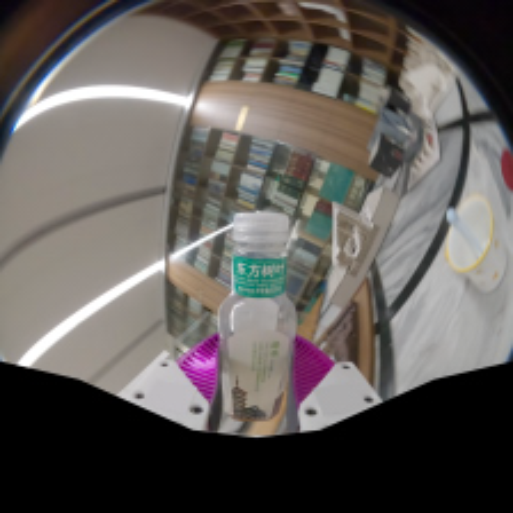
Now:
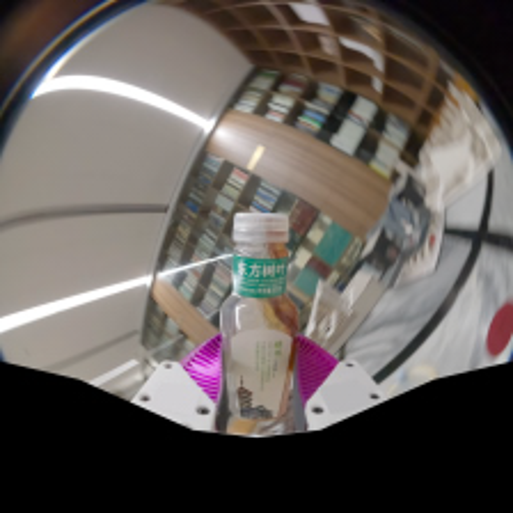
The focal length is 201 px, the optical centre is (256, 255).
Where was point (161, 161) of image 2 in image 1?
[149, 145]
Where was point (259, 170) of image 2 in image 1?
[248, 129]
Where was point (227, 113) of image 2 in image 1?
[204, 85]
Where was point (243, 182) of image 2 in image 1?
[235, 143]
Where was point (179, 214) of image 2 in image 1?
[178, 191]
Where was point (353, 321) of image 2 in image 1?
[377, 235]
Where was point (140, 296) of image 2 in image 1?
[157, 283]
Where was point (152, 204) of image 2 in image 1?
[149, 189]
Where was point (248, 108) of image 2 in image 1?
[223, 76]
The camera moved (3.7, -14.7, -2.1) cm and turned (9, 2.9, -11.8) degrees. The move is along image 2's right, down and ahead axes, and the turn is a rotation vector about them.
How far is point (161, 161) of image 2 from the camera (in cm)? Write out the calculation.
Same point in image 1: (149, 145)
Lens distortion: too large to triangulate
Depth ≈ 234.5 cm
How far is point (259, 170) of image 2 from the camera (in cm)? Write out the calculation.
Same point in image 1: (248, 129)
Lens distortion: too large to triangulate
Depth ≈ 234.6 cm
